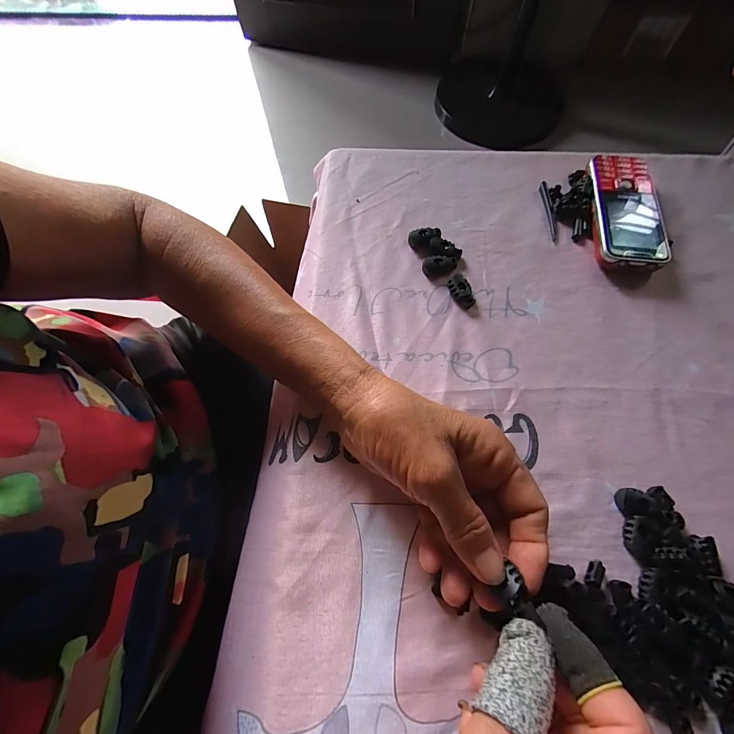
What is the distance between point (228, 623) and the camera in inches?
8.93

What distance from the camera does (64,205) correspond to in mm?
200

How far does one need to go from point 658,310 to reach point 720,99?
3.521 ft

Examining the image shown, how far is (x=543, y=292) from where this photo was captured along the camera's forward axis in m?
0.29

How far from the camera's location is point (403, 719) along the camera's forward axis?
0.611 feet

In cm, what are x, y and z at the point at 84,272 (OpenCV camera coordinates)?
(-17.7, -6.0, 21.4)

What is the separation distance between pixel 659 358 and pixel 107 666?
39.7 centimetres

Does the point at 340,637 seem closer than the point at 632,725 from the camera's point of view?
No

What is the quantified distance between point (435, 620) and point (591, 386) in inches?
7.64

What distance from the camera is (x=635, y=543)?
0.21 meters

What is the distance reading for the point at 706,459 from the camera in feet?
0.78

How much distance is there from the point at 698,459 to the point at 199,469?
1.170 ft

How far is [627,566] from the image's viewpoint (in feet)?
0.70

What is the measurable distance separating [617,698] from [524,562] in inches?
2.10

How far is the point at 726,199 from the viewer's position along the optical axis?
320 millimetres

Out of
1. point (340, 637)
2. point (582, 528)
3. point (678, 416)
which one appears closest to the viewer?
point (340, 637)

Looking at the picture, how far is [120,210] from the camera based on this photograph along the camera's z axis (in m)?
0.23

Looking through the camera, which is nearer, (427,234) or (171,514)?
(171,514)

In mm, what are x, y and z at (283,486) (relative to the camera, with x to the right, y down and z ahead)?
(-58, 82, 236)

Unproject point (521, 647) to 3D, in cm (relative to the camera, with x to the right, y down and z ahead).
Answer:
(6.7, 12.1, 14.7)

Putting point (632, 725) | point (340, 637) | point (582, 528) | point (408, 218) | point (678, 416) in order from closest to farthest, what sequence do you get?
point (632, 725) < point (340, 637) < point (582, 528) < point (678, 416) < point (408, 218)

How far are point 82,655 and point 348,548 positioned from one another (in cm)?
13.4

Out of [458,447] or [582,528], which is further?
[582,528]
